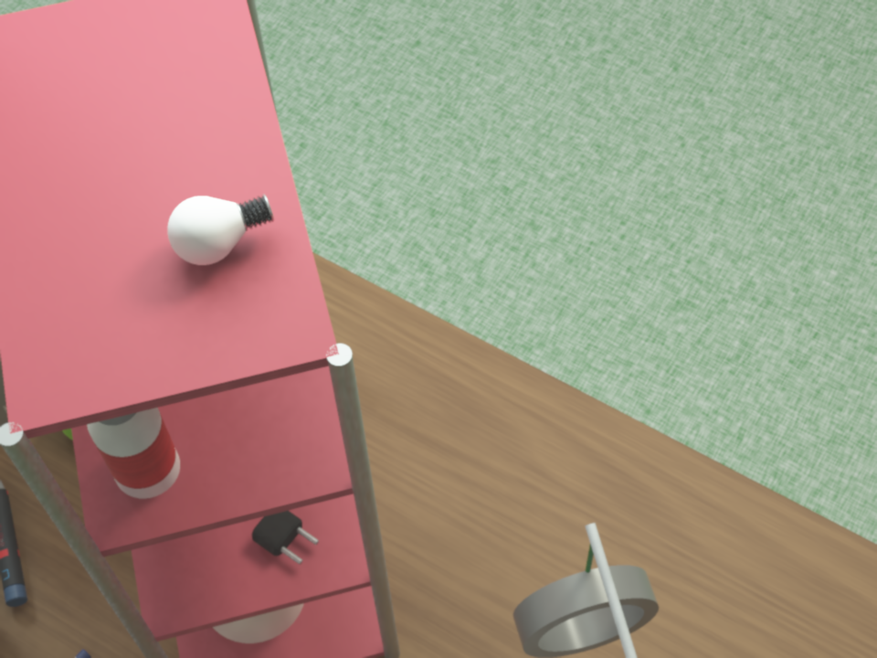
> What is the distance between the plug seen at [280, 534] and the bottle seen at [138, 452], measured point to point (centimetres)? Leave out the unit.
22.0
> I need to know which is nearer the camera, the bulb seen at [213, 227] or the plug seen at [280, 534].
bulb
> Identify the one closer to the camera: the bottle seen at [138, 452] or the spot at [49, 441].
bottle seen at [138, 452]
